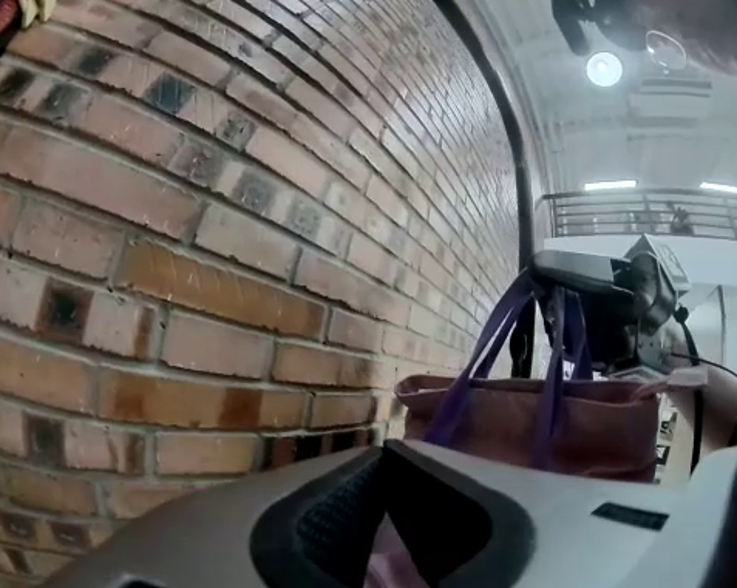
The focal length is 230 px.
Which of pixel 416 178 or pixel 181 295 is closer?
pixel 181 295

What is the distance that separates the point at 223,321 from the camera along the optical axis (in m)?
0.236

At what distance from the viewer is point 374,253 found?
1.337 ft

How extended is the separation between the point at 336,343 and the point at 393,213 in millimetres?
269

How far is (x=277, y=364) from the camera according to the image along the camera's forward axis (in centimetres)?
27.6

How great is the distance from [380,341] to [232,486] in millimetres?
360

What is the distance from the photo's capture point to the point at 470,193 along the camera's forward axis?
0.747m

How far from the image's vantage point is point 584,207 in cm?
310.0

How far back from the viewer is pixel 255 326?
0.857 feet

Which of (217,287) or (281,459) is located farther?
(281,459)

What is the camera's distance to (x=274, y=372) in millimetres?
273

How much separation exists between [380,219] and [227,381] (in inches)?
13.70

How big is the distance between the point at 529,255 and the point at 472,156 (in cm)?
71.2

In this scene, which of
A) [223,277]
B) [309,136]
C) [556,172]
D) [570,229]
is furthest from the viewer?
[556,172]

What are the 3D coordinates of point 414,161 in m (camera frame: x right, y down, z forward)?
(0.101, -0.307, 0.504)

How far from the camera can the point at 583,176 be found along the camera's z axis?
3.801 meters

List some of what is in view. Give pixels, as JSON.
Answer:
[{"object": "bag", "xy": [526, 428]}]

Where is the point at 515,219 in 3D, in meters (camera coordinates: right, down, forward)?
(0.923, -0.502, 1.325)
